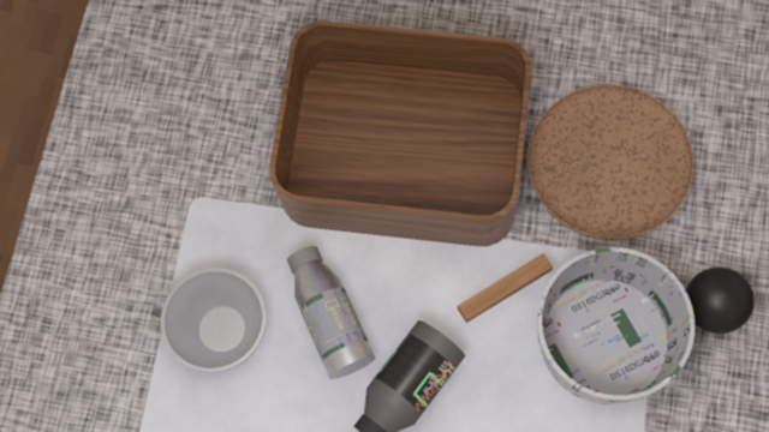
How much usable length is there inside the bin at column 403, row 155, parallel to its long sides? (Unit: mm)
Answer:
207 millimetres
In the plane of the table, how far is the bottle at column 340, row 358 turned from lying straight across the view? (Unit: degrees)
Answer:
66°
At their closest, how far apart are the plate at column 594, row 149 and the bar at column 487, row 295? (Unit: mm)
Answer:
33 millimetres
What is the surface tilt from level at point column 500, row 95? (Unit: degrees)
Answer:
0°
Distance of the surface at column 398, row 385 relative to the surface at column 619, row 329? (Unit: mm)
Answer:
205 millimetres
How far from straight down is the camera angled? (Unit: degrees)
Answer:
18°
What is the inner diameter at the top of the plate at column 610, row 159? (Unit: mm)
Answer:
148 millimetres
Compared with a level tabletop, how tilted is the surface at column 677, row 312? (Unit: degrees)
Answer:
85°
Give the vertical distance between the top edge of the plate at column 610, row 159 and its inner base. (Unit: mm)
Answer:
12 millimetres
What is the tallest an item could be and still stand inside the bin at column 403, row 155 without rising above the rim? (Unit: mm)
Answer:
75 millimetres
